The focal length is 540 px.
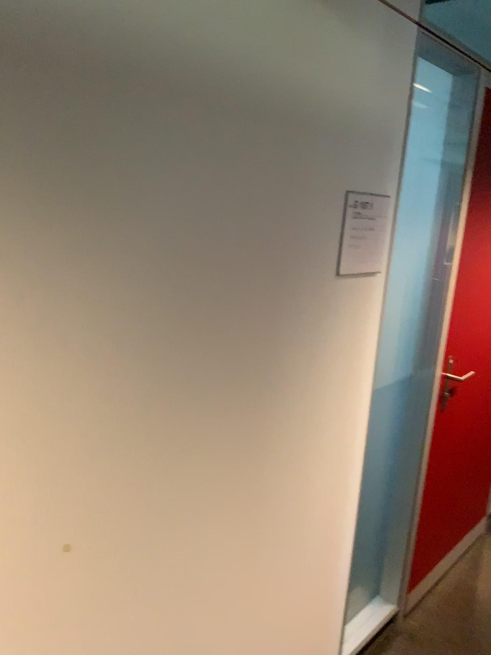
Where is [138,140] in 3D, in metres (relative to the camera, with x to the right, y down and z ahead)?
(-0.17, -0.29, 0.89)

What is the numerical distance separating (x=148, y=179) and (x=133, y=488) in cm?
57

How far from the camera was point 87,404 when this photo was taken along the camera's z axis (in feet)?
3.00

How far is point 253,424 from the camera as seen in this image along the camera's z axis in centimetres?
127

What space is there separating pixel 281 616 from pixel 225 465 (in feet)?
2.10

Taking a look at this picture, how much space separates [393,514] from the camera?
2189 mm

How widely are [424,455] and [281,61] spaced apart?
5.18ft

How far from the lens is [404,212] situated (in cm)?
189

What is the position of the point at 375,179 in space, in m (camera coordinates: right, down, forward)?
(0.35, -0.37, 1.43)

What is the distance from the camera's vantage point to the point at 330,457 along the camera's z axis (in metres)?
1.57

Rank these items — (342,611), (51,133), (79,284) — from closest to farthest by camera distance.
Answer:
(51,133) → (79,284) → (342,611)

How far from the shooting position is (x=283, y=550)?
1476 mm

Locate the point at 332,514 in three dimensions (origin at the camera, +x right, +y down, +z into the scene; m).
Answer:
(0.27, 0.59, 1.64)

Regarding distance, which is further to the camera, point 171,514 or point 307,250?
point 307,250

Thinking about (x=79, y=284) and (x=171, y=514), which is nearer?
(x=79, y=284)

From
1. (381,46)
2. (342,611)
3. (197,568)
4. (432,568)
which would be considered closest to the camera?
(197,568)

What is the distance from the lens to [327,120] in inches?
49.6

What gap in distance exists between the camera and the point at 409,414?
6.82 feet

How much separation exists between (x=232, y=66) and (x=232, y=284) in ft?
1.36

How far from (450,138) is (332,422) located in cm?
108

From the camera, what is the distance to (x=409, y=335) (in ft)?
6.61

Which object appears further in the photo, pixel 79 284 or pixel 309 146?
pixel 309 146

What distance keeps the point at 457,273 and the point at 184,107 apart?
1.37m
